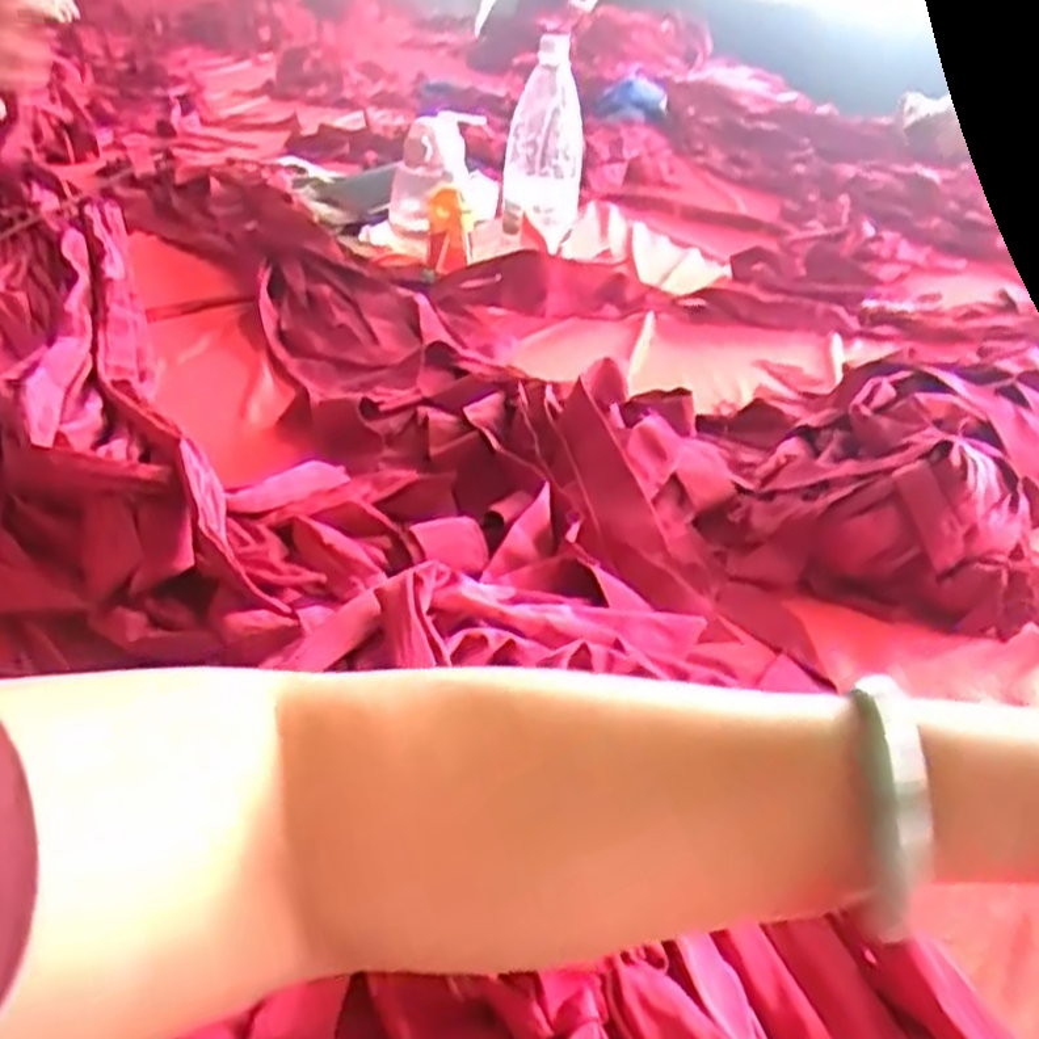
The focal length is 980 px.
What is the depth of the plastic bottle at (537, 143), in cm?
116.6
